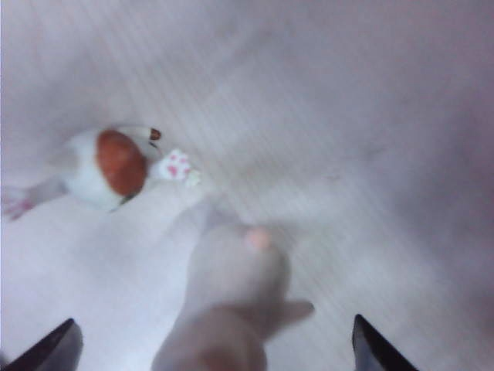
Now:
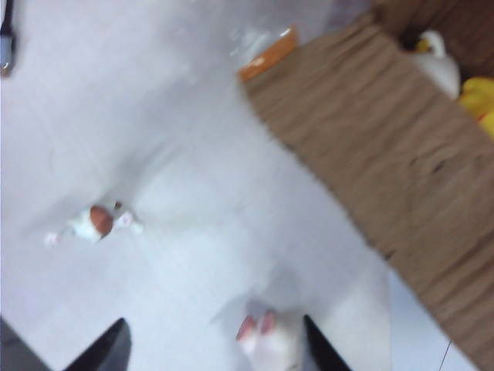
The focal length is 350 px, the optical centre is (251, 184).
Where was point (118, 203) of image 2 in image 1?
[155, 131]
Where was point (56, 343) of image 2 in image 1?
hidden
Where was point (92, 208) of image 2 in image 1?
[100, 137]
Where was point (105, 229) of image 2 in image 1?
[130, 183]
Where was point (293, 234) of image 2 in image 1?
[464, 204]
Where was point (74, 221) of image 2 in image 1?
[63, 167]
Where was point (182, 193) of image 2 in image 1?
[267, 120]
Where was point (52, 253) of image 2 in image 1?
[46, 213]
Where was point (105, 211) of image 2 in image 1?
[129, 146]
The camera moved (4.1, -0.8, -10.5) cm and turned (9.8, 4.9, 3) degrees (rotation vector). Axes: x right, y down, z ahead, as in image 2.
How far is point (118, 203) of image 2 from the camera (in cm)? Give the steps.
Match in image 1: (155, 131)
Lens distortion: small
With the camera's turn undone = (155, 131) rotated by (-9.8, -4.9, -3) degrees = (122, 197)
Disparity in y = 197 - 203 = -6 px, too small to triangulate
Estimated depth: about 23.4 cm
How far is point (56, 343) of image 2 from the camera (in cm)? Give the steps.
Match in image 1: hidden, so can't triangulate
Estimated depth: about 21.9 cm
